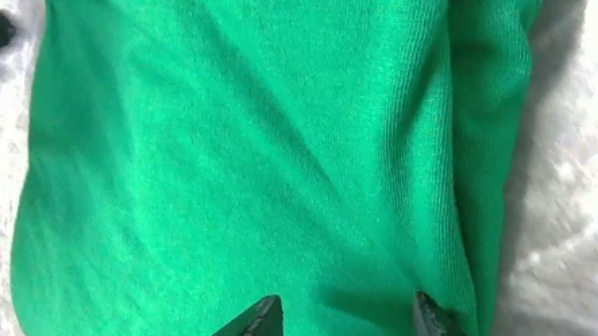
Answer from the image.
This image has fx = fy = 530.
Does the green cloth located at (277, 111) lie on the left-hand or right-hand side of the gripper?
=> Going by the photo, left.
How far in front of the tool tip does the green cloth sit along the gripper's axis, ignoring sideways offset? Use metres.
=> 0.041 m forward.
